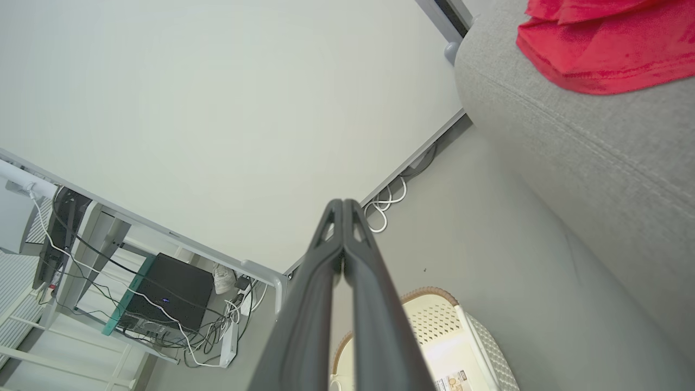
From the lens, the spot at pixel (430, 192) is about 0.772 metres away.
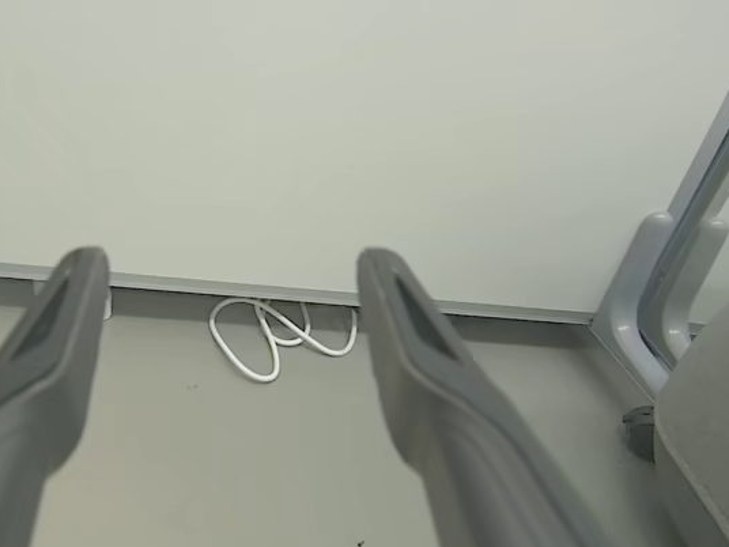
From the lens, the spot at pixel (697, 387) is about 0.688 metres away.
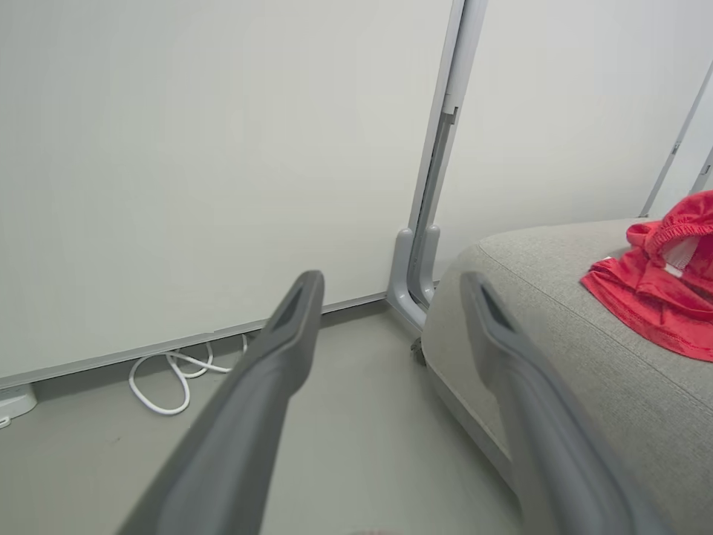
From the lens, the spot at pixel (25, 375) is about 0.578 metres away.
